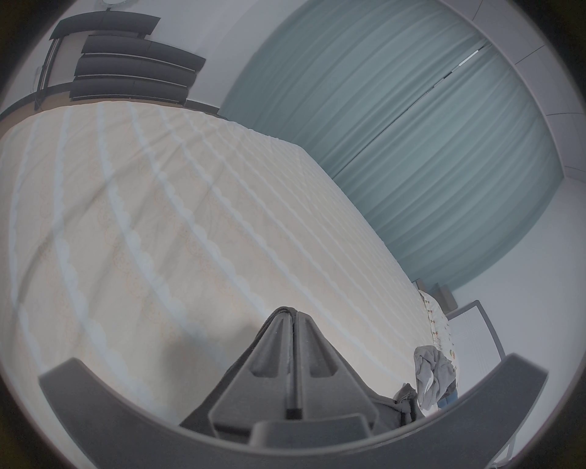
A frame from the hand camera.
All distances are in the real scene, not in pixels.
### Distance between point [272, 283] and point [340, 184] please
50 inches

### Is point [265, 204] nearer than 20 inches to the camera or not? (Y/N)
Y

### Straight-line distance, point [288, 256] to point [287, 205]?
6 inches

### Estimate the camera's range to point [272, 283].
9 inches

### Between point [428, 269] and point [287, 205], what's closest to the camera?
point [287, 205]

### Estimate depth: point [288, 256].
11 inches

